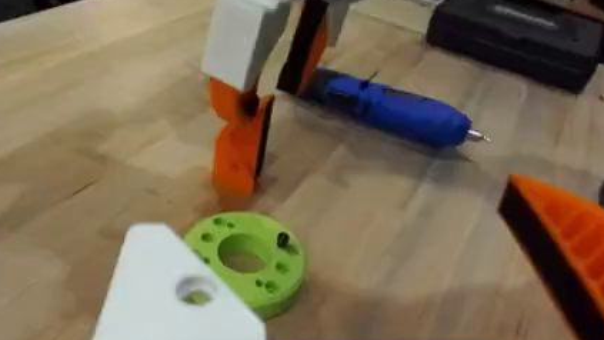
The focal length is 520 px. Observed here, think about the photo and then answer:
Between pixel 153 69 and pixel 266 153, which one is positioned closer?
pixel 266 153

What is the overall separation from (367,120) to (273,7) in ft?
0.894

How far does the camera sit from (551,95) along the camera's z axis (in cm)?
73.3

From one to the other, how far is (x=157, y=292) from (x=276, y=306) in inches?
9.56

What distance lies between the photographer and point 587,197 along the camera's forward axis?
0.540 meters

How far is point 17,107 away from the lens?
19.04 inches

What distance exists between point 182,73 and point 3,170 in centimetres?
24.4

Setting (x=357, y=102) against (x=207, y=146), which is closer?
(x=207, y=146)

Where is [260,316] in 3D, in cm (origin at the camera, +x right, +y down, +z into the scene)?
(-2.7, 9.4, 33.4)

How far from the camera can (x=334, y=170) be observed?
1.624 ft

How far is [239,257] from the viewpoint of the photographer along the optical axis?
1.231 feet

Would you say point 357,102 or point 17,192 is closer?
point 17,192

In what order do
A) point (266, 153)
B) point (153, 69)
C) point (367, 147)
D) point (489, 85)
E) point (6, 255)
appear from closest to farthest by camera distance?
point (6, 255), point (266, 153), point (367, 147), point (153, 69), point (489, 85)

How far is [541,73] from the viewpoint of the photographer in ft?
2.484

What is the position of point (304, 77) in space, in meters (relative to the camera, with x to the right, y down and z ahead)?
(0.002, -0.076, 0.431)

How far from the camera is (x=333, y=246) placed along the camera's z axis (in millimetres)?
411

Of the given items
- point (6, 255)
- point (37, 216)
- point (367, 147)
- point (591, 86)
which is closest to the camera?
point (6, 255)

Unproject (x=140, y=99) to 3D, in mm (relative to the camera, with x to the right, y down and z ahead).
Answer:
(-170, -75, 537)

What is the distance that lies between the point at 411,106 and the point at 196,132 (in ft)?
0.734

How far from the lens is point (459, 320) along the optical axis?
1.233ft

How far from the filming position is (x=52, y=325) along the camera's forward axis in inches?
12.11

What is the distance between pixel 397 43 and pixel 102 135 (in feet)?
1.611
